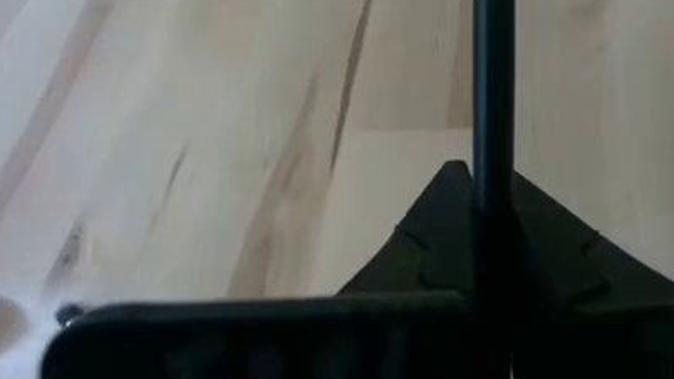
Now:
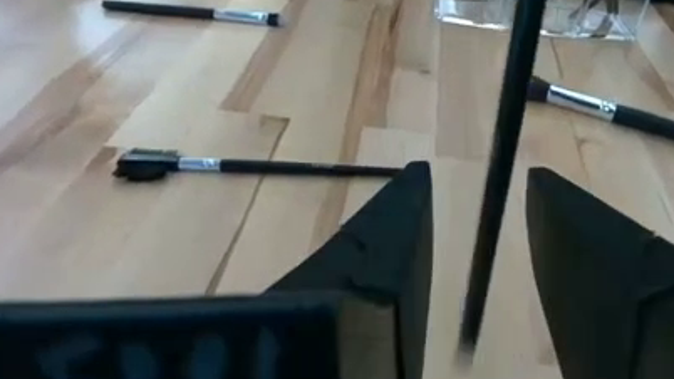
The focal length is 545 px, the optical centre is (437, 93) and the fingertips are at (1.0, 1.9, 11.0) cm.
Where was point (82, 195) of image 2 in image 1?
out of view
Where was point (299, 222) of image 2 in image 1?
out of view
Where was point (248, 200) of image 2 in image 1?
out of view
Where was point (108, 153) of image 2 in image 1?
out of view
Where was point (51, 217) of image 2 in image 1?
[182, 7]
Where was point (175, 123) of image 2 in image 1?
out of view
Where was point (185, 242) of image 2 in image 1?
[317, 5]
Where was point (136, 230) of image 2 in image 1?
[265, 4]
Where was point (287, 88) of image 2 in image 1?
out of view
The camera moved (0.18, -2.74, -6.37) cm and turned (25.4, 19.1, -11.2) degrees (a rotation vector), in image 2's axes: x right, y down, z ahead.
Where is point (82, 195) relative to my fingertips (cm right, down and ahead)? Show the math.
Same point in image 1: out of view, so can't triangulate
Estimated depth ≈ 25.0 cm
Right of the camera ≈ -16.5 cm
Down from the camera ≈ 4.7 cm
Offset = (right, down, depth) - fingertips = (-16.5, 4.7, 25.0) - (1.0, 1.9, 11.0) = (-17.5, 2.8, 14.0) cm
If I closed now, would that point be between the fingertips? no
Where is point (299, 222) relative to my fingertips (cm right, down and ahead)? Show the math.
Same point in image 1: out of view, so can't triangulate
Estimated depth ≈ 25.5 cm
Right of the camera = (x - centre x) × depth / focal length = (299 - 437) × 25.5 / 545 = -6.5 cm
Down from the camera = (y - centre y) × depth / focal length = (222 - 93) × 25.5 / 545 = 6.0 cm
Offset = (right, down, depth) - fingertips = (-6.5, 6.0, 25.5) - (1.0, 1.9, 11.0) = (-7.5, 4.1, 14.5) cm
If I closed now, would that point be between the fingertips? no
